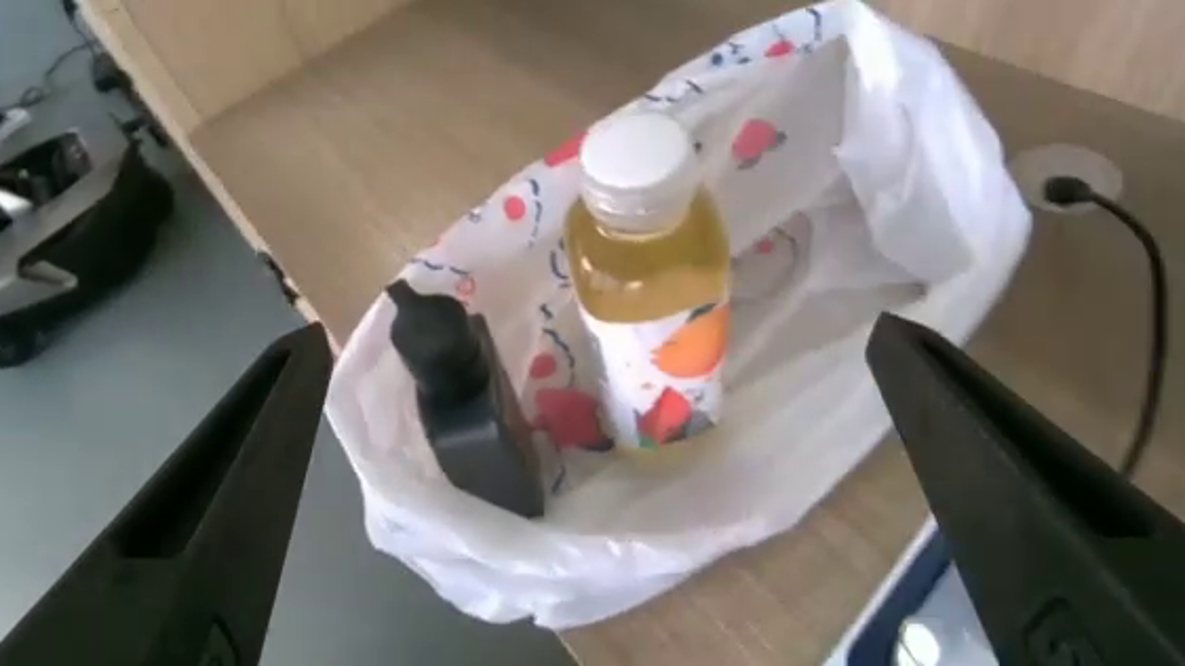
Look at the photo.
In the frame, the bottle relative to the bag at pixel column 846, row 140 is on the left.
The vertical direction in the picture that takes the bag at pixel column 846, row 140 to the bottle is down.
